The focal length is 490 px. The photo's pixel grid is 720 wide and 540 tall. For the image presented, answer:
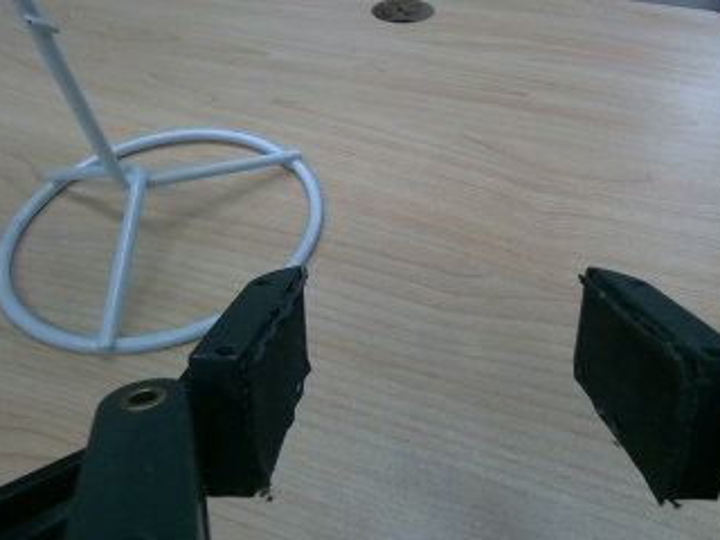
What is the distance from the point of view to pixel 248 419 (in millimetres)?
71

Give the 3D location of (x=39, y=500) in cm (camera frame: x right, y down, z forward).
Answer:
(-4.0, 2.9, 6.4)

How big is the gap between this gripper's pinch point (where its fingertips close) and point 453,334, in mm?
71

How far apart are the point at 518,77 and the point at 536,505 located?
25.7 cm

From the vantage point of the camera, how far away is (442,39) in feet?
1.121

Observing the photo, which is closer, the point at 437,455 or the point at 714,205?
the point at 437,455

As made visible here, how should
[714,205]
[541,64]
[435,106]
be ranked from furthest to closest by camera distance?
[541,64], [435,106], [714,205]

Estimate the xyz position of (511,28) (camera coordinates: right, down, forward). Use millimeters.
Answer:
(112, -179, 351)

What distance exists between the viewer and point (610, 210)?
0.711 ft

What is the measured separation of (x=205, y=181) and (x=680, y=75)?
0.297m

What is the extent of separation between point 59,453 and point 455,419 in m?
0.124

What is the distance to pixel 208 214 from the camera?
0.229 m

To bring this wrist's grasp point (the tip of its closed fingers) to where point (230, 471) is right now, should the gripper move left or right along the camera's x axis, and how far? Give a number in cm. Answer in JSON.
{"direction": "left", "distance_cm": 3.7}

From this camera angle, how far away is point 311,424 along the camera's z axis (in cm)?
15.9

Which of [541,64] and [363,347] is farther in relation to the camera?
[541,64]

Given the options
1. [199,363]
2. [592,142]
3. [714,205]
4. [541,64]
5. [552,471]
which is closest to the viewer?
[199,363]

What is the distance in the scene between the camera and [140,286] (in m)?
0.202

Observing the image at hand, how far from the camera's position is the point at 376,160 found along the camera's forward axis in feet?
0.823

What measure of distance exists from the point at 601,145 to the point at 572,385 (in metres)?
0.150

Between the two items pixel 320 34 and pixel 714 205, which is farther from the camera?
pixel 320 34

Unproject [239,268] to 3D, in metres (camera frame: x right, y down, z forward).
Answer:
(-0.049, 0.000, 0.206)

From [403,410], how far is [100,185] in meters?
0.188

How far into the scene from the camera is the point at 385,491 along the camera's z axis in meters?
0.143

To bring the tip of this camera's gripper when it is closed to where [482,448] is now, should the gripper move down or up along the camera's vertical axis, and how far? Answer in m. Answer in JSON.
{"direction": "down", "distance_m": 0.049}

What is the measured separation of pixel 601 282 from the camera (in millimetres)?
91

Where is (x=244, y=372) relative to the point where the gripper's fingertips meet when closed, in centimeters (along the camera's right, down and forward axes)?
(-3.4, 0.8, -4.1)

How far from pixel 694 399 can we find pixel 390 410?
0.348ft
